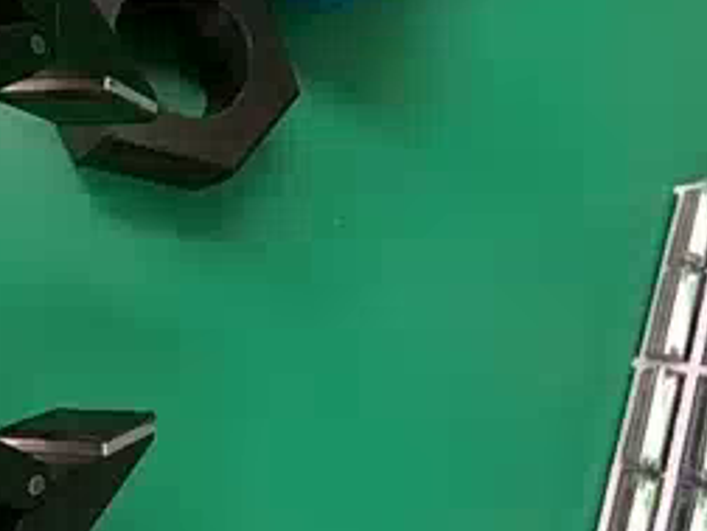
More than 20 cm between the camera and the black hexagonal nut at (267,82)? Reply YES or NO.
YES

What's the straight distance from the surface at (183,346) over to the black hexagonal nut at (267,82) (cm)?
12.1 cm

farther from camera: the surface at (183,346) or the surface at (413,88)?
the surface at (413,88)

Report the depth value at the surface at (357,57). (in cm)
33.4 cm

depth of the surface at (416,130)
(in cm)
35.5 cm

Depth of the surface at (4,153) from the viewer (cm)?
24.5 cm

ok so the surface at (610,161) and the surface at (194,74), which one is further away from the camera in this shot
the surface at (610,161)

